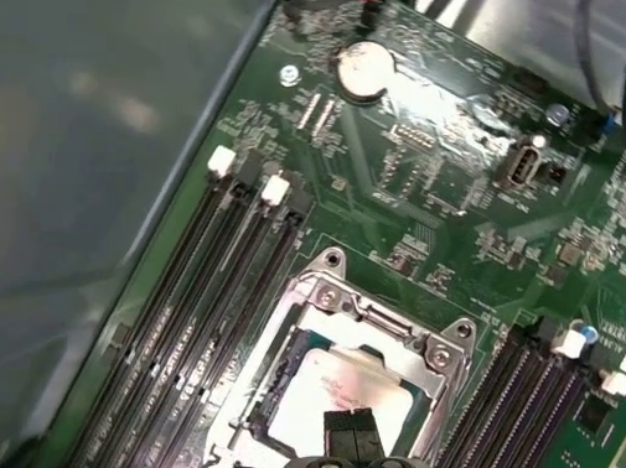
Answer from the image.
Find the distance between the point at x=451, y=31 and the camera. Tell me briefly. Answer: It's roughly 18.2 cm from the lens.
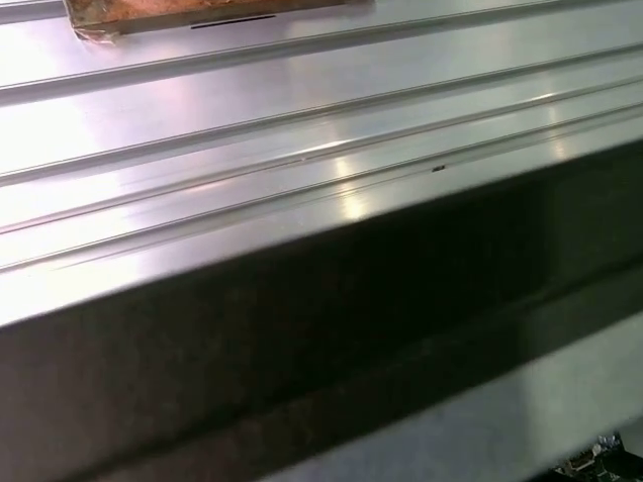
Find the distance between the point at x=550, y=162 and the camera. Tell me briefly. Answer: It's roughly 24.0 cm from the lens.
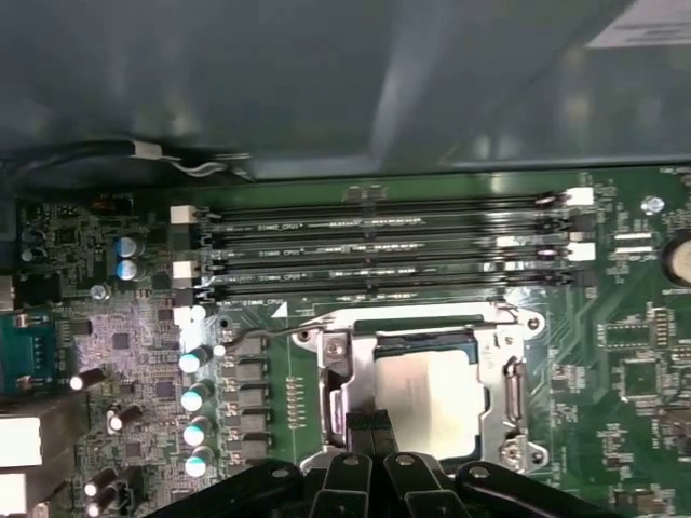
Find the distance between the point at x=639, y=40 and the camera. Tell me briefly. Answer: It's roughly 7.2 cm from the lens.
